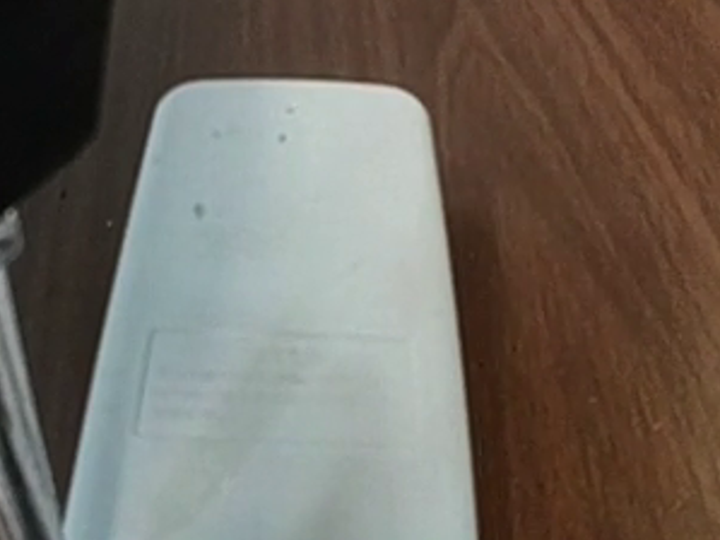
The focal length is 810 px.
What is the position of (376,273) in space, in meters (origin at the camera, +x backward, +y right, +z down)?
(-0.123, 0.003, 0.001)

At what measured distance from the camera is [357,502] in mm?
99

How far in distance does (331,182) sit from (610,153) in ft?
0.205

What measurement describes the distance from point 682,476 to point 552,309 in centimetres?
4.0

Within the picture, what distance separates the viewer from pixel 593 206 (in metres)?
0.155

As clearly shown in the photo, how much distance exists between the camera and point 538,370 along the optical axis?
142mm

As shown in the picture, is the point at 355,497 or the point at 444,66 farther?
the point at 444,66

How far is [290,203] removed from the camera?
0.433 feet

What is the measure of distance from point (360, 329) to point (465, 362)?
0.127 feet

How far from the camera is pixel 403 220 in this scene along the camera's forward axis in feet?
0.430

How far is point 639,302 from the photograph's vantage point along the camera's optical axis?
140 mm

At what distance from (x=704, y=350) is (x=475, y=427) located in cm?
4.2

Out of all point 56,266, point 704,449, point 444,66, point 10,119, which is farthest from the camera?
point 56,266

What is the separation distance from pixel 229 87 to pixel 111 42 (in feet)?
0.523

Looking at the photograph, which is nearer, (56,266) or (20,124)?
(20,124)

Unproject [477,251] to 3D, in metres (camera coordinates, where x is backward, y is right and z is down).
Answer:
(-0.161, 0.024, -0.004)

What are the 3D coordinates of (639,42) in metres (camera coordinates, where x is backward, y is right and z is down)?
(-0.173, 0.064, -0.052)

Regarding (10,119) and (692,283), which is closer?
(10,119)

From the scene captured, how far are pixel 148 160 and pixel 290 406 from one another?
0.056 meters

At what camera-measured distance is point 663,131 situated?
0.517 feet

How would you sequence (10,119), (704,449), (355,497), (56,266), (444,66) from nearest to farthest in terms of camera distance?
(10,119) < (355,497) < (704,449) < (444,66) < (56,266)

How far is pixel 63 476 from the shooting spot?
17.6 centimetres

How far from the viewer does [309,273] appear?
122 millimetres
